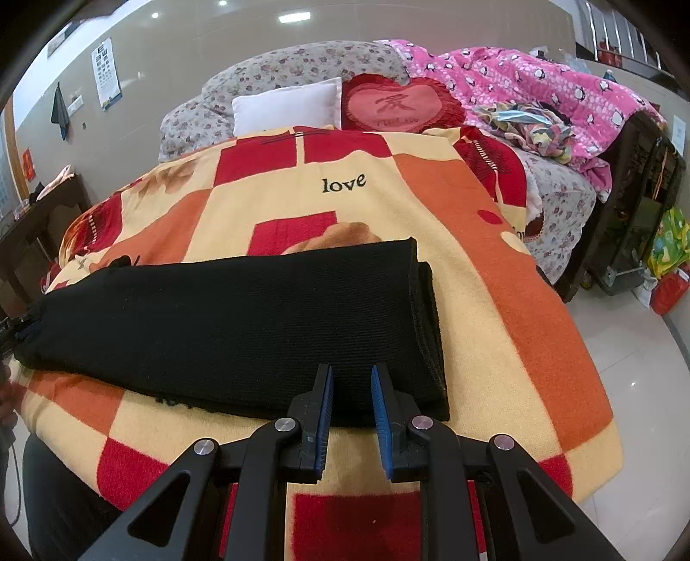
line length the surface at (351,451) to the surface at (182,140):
120.5 centimetres
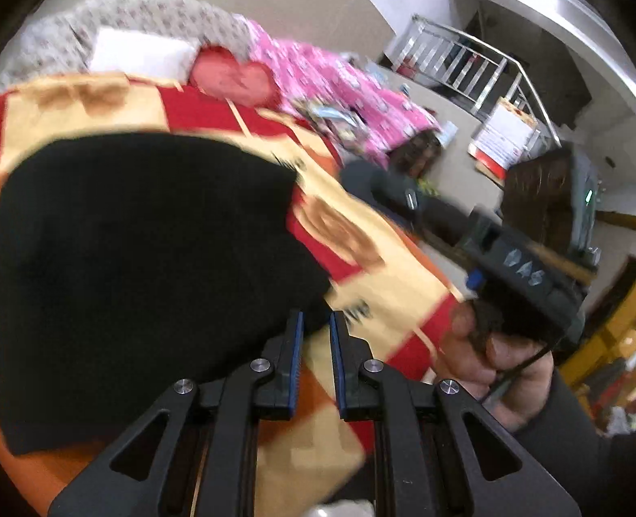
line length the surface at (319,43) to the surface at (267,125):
157.1 centimetres
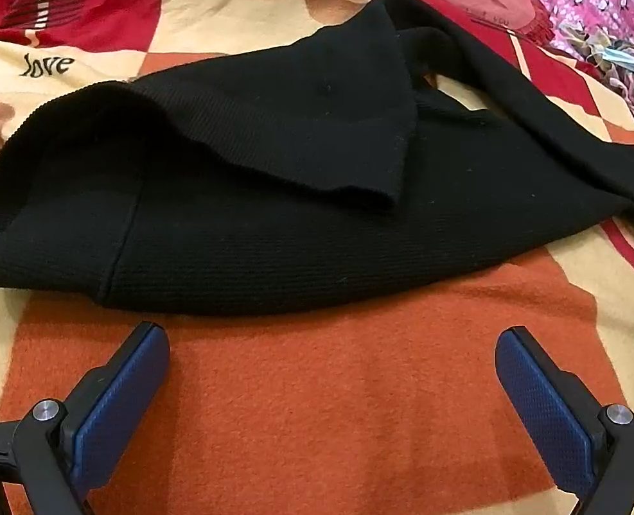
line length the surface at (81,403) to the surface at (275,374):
6.2 centimetres
